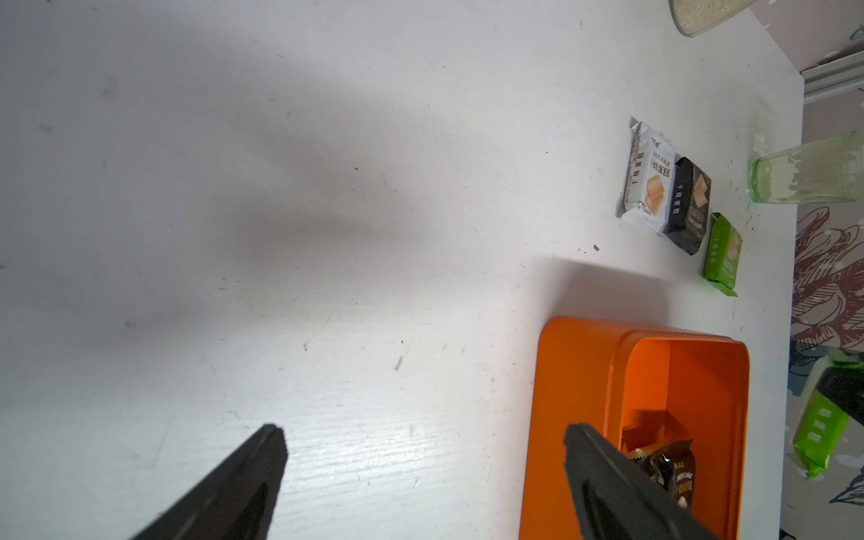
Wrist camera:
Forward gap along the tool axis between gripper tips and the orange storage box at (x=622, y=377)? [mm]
I'd say 61 mm.
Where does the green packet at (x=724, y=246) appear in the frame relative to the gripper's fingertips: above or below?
In the frame, the green packet at (x=724, y=246) is above the gripper's fingertips.
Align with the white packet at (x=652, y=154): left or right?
The answer is right.
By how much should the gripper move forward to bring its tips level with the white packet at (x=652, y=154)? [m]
Around 0.209 m forward.
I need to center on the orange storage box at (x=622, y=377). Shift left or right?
I'd say right.
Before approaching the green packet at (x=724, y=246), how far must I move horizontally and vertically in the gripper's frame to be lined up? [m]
The gripper should go 0.326 m right and 0.045 m down.
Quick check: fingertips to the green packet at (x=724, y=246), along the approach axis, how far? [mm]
242 mm forward.
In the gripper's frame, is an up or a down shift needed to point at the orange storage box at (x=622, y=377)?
You'd move down.
